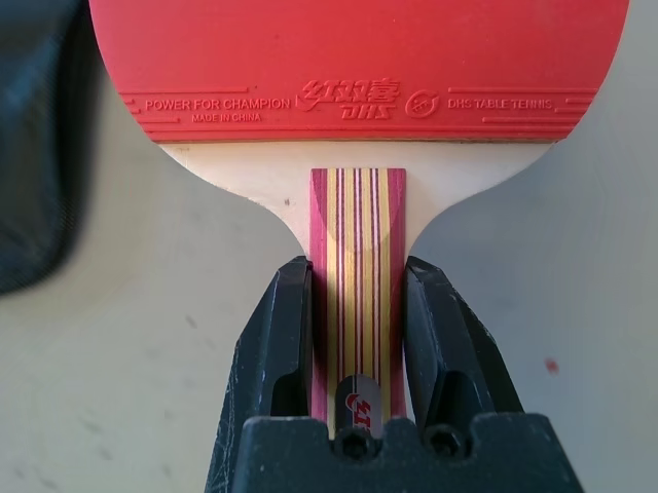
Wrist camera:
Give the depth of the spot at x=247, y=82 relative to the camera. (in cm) 10.8
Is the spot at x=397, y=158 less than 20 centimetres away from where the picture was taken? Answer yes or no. Yes.
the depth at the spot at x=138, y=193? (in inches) 7.1
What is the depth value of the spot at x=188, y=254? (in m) 0.177
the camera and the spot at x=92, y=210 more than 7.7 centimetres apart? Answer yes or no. Yes.
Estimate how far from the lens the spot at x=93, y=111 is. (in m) 0.181
